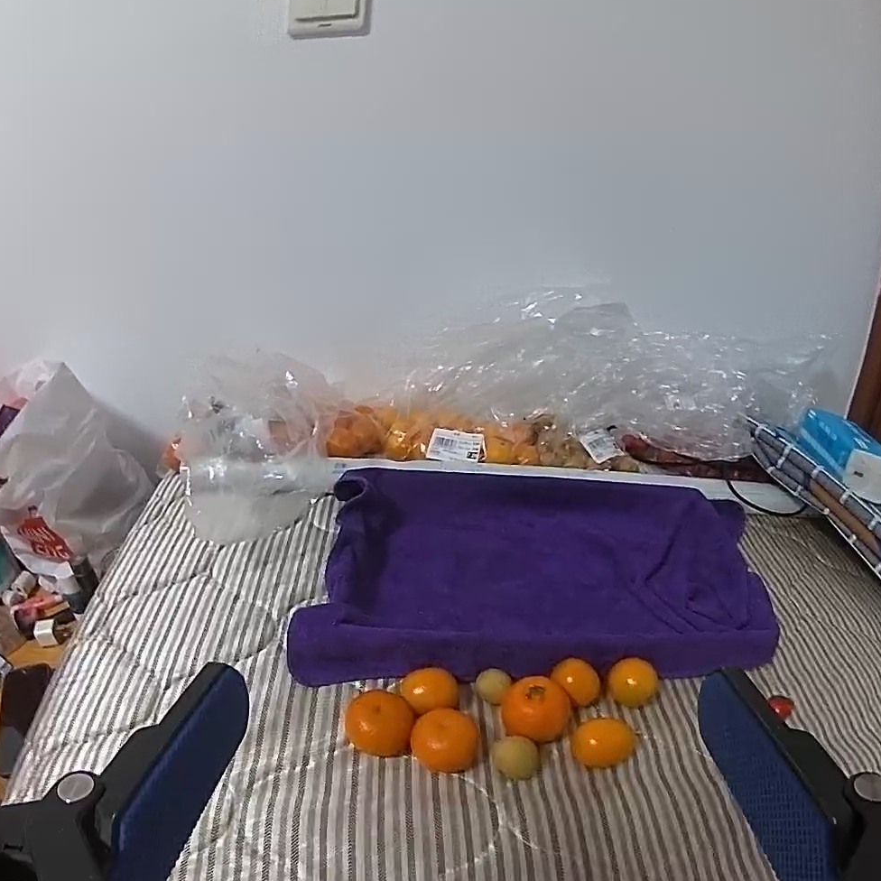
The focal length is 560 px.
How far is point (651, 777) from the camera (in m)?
0.308
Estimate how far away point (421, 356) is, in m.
0.623
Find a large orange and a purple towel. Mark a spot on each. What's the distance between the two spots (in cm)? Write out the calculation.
Large orange: pixel (534, 706), depth ≈ 31.4 cm
Purple towel: pixel (459, 571), depth ≈ 45.2 cm
Offset in the image plane ≈ 8.1 cm
Depth offset = 45.2 - 31.4 = 13.8 cm
Total distance = √(offset in the image plane² + depth offset²) = √(8.1² + 13.8²) = 16.0 cm
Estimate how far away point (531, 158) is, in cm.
52.3
